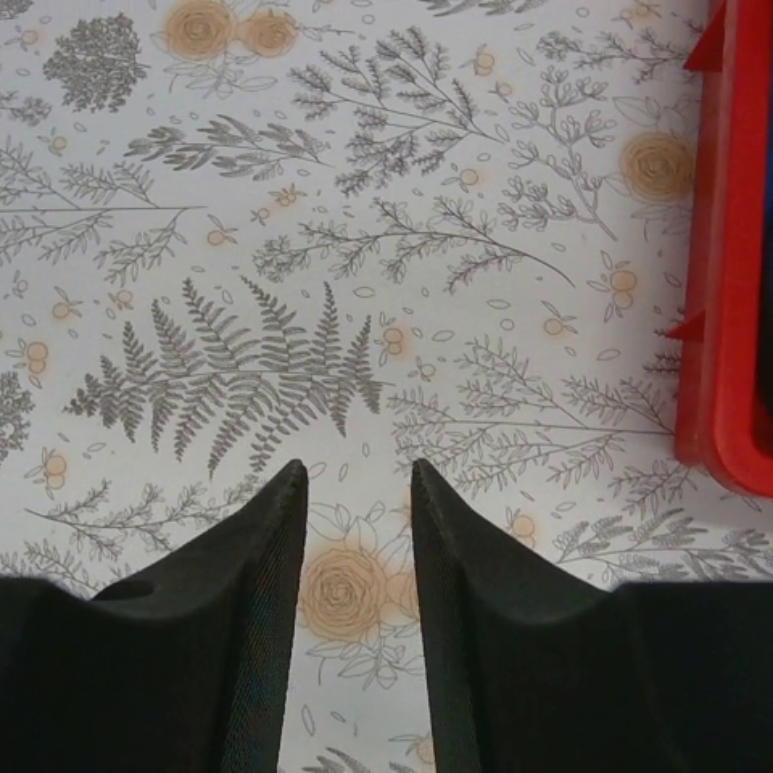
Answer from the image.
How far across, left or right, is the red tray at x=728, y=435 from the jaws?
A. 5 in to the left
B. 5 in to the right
B. 5 in to the right
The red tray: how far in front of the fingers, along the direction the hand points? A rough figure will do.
2 in
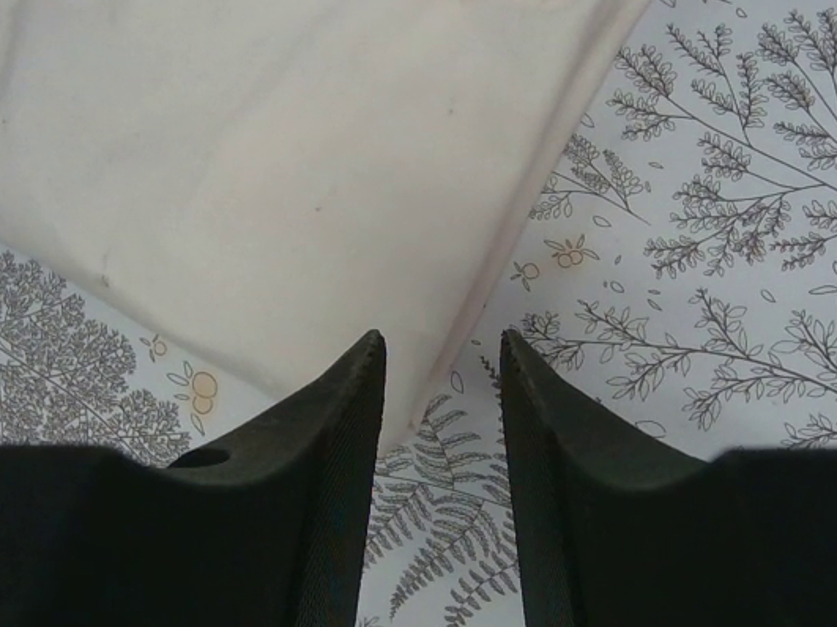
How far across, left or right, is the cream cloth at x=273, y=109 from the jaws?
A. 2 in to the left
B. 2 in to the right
A. 2 in to the left
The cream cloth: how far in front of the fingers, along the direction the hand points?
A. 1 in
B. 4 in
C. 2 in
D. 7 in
B. 4 in
